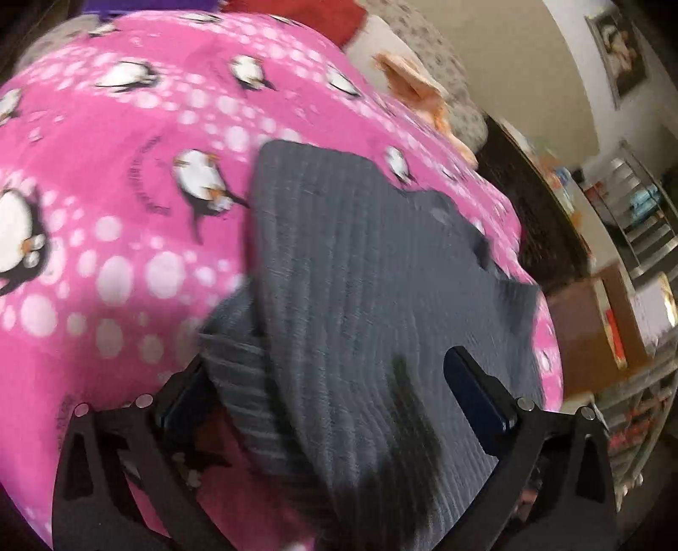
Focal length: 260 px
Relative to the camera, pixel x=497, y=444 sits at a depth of 6.0cm.
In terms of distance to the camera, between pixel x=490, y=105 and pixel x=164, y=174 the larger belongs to pixel x=490, y=105.
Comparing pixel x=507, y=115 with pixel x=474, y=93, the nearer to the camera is pixel x=474, y=93.
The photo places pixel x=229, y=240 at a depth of 12.8cm.
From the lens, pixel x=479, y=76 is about 87.5cm away.
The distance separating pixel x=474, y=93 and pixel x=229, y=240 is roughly 130.9cm.
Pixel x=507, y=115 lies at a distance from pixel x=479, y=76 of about 33.8cm.
